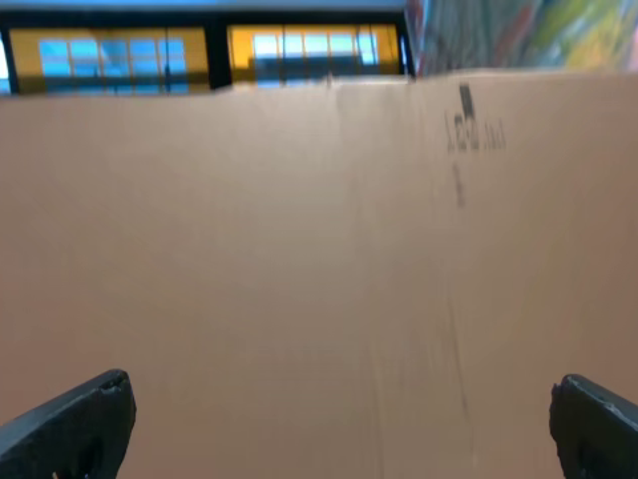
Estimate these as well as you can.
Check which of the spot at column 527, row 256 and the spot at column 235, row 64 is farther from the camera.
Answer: The spot at column 235, row 64.
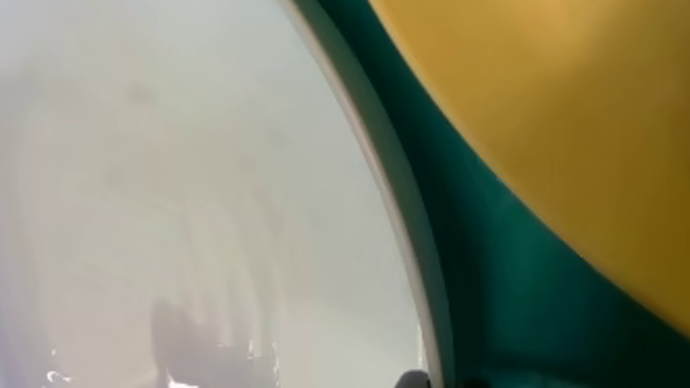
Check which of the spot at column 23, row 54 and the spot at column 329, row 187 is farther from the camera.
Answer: The spot at column 23, row 54.
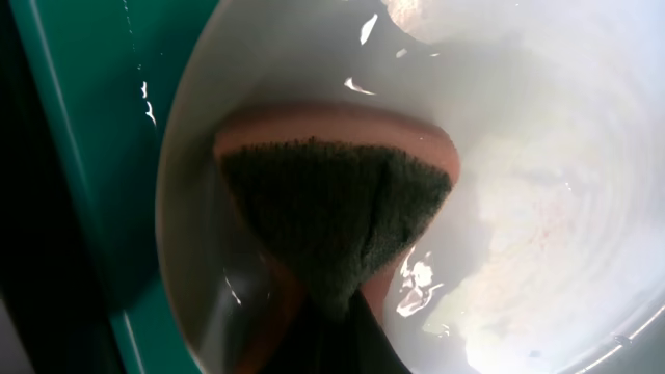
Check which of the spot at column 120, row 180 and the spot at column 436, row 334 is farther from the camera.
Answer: The spot at column 436, row 334.
